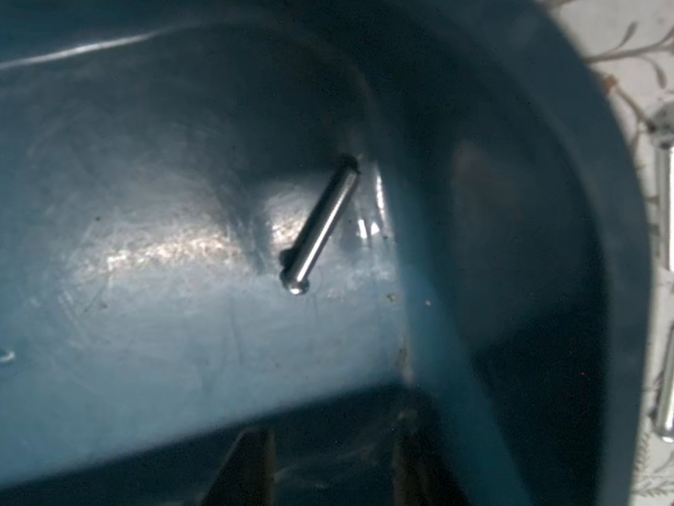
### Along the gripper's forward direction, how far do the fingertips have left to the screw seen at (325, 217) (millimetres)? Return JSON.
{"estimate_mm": 37}

